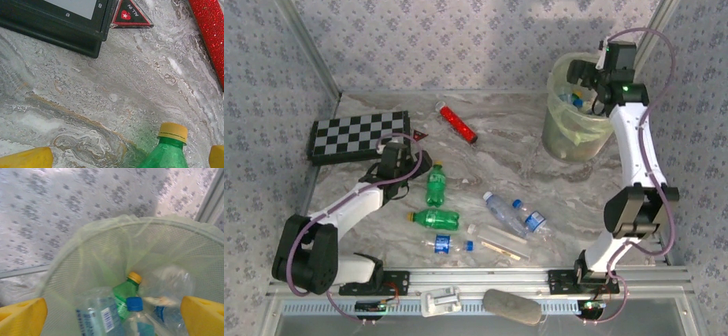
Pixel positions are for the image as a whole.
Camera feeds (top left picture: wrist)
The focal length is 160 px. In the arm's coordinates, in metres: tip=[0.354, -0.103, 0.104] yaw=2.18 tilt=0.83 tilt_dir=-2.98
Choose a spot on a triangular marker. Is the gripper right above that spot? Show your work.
Triangular marker: at (130, 16)
Going straight down, the gripper lands at: (95, 148)
Offset right in the picture ≈ 0.035 m
Offset up in the picture ≈ 0.174 m
Picture right, in the arm's axes = (cos(yaw), sin(yaw)) = (cos(2.18), sin(2.18)) = (-0.572, 0.820)
Picture up, in the arm's axes = (-sin(yaw), cos(yaw)) = (-0.820, -0.572)
Move = offset right · picture right + offset up · picture up = 0.035 · (-0.572, 0.820) + 0.174 · (-0.820, -0.572) = (-0.163, -0.071) m
New position = tip + move = (0.354, -0.103) + (-0.163, -0.071) = (0.191, -0.174) m
Length of the move = √((-0.163)² + (-0.071)²) = 0.178 m
Lined up (within 0.02 m)? 0.178 ≥ 0.02, so no
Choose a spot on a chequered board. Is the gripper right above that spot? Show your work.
Chequered board: at (54, 24)
Going straight down, the gripper lands at: (95, 148)
Offset right in the picture ≈ -0.054 m
Offset up in the picture ≈ 0.112 m
Picture right, in the arm's axes = (cos(yaw), sin(yaw)) = (cos(2.18), sin(2.18)) = (-0.572, 0.820)
Picture up, in the arm's axes = (-sin(yaw), cos(yaw)) = (-0.820, -0.572)
Move = offset right · picture right + offset up · picture up = -0.054 · (-0.572, 0.820) + 0.112 · (-0.820, -0.572) = (-0.061, -0.108) m
New position = tip + move = (0.354, -0.103) + (-0.061, -0.108) = (0.293, -0.211) m
Length of the move = √((-0.061)² + (-0.108)²) = 0.124 m
Lined up (within 0.02 m)? 0.124 ≥ 0.02, so no
